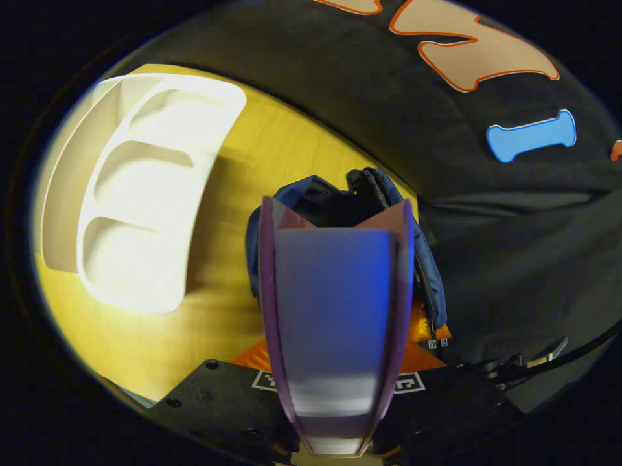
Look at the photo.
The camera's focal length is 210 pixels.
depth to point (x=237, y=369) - 3 in
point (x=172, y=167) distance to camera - 5 in
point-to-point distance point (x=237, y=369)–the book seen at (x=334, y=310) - 2 in
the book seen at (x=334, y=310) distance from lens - 2 in
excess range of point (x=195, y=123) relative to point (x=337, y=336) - 3 in
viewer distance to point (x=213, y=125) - 6 in
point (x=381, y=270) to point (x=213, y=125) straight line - 7 in
